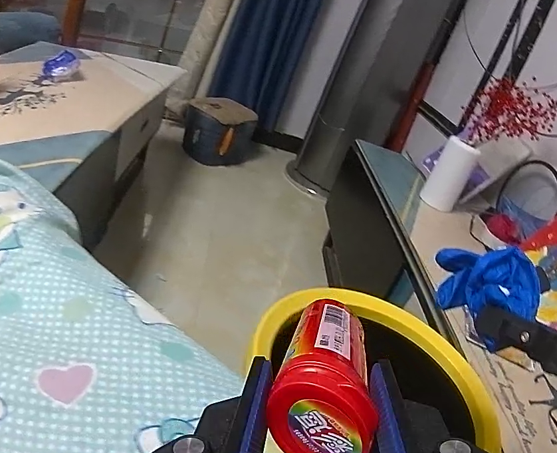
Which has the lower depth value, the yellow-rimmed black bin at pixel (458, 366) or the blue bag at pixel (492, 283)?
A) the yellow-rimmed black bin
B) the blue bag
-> B
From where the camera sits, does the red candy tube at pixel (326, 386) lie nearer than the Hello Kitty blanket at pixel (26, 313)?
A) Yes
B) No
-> A
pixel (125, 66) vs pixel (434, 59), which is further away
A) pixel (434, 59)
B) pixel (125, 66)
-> A
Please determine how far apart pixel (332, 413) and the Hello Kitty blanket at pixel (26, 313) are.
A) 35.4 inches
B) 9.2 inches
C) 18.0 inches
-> B
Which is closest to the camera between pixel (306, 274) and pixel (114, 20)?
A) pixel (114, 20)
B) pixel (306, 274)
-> B
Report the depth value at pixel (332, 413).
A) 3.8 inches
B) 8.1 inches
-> A
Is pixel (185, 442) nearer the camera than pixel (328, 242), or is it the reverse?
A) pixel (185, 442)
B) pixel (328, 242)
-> A
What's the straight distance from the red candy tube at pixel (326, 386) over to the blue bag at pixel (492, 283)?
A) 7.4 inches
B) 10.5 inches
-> A
